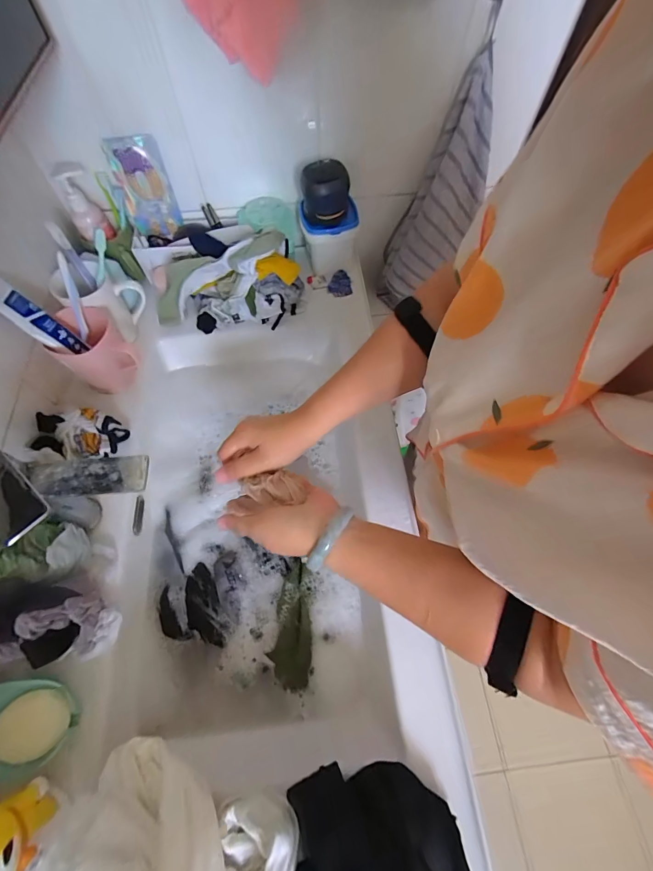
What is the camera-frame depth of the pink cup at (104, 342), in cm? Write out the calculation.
Edges: (46, 351), (135, 351)
Physical span across the view ≈ 13.4 cm
Span in the image = 135 - 46 = 89 px
Focal length ≈ 360 px
Depth = focal length × physical span / span in the image = 360 × 13.4 / 89 = 54.2 cm
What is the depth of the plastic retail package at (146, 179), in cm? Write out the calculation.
Edges: (128, 135), (164, 237)
Physical span across the view ≈ 17.7 cm
Span in the image = √((164 - 128)² + (237 - 135)²) = 108 px
Depth = focal length × physical span / span in the image = 360 × 17.7 / 108 = 59.0 cm
